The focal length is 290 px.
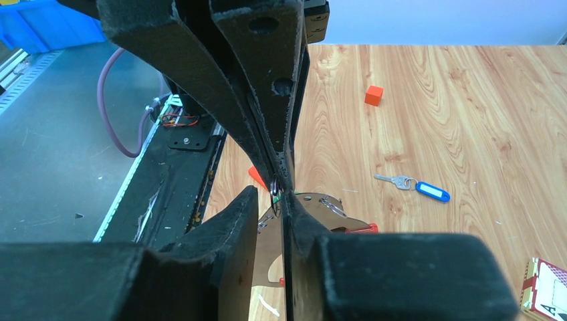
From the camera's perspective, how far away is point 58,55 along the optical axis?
27.57 inches

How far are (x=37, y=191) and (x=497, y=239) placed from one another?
2.256 ft

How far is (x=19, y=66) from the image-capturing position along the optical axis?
0.681 meters

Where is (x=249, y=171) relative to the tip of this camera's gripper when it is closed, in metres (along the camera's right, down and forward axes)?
(-0.043, 0.002, 0.303)

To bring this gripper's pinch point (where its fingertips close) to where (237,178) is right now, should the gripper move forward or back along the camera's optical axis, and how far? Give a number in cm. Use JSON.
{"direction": "forward", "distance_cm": 30.8}

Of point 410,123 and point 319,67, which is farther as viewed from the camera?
point 319,67

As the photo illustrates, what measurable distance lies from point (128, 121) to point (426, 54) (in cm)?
62.8

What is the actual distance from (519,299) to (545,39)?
0.637 metres

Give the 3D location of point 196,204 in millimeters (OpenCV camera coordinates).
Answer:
(-127, 70, 434)

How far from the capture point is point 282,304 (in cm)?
34.4

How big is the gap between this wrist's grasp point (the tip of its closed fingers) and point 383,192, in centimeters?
32.1

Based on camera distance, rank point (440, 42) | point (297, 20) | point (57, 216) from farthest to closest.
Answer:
point (440, 42)
point (57, 216)
point (297, 20)

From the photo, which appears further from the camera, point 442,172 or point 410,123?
point 410,123

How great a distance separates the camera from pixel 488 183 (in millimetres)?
424

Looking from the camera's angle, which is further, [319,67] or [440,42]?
[440,42]

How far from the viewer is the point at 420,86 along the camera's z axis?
0.558 metres

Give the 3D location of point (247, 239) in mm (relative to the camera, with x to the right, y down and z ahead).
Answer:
(-13, 31, 112)

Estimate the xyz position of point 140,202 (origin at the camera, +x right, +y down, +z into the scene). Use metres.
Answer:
(-0.215, 0.067, 0.437)

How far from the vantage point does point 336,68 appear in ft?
1.987

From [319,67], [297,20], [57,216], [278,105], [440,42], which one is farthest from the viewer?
[440,42]

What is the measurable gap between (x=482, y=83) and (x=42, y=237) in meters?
0.795

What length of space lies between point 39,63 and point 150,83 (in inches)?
12.60

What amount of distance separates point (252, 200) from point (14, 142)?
630 mm

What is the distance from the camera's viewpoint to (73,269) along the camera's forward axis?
0.105 ft

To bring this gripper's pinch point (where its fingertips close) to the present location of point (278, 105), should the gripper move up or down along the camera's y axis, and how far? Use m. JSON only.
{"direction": "up", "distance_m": 0.038}

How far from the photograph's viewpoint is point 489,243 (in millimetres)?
372

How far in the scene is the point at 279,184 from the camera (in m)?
0.151
